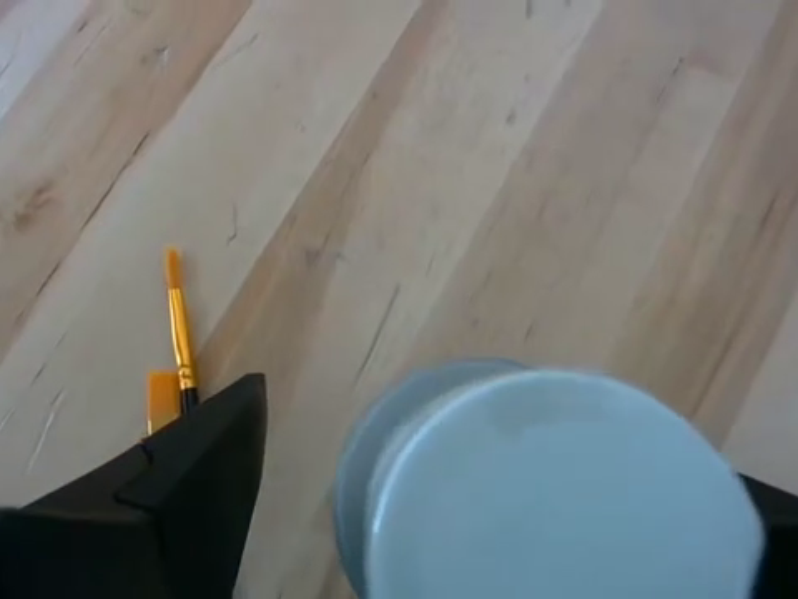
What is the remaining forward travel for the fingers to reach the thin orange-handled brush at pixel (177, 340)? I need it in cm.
2.8 cm
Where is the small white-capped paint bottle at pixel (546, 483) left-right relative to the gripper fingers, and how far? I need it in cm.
right: 1.1 cm
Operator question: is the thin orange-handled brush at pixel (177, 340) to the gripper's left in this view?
yes
